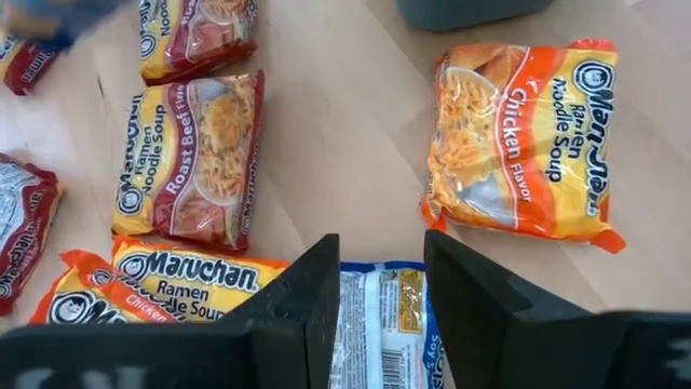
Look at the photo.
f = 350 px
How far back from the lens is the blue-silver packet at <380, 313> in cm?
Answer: 20.1 cm
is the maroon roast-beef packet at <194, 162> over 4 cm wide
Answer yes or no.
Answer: yes
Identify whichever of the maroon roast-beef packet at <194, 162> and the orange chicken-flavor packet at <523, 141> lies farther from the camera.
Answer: the maroon roast-beef packet
